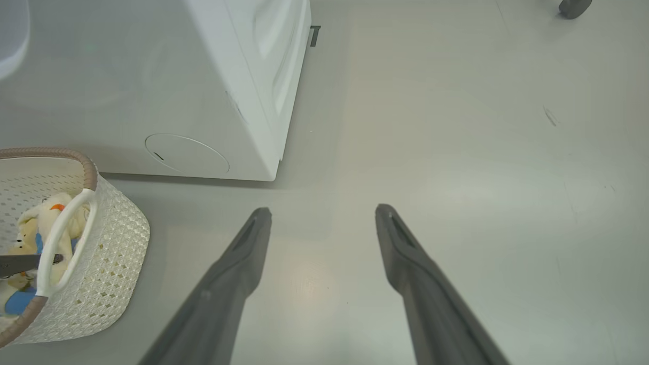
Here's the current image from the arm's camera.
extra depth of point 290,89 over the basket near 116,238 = 12.3 cm
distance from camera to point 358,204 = 39.4 cm
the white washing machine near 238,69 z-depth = 24.5 cm
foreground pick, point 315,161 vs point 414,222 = point 414,222
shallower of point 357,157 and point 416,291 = point 416,291
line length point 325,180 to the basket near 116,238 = 27.9 cm
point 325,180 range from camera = 41.7 cm
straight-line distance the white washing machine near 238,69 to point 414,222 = 29.3 cm
